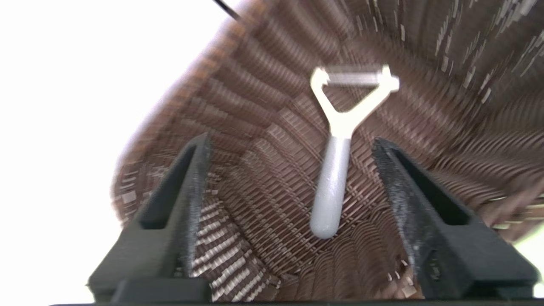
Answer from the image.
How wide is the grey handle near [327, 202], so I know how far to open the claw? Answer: Best guess: 2.2 centimetres.
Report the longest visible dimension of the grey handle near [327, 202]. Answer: Looks like 8.4 centimetres.
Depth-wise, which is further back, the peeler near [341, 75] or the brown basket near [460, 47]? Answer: The peeler is deeper.
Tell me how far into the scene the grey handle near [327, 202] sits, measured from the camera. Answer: About 22.3 centimetres.
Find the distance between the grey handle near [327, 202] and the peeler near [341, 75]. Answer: Roughly 11.9 centimetres.
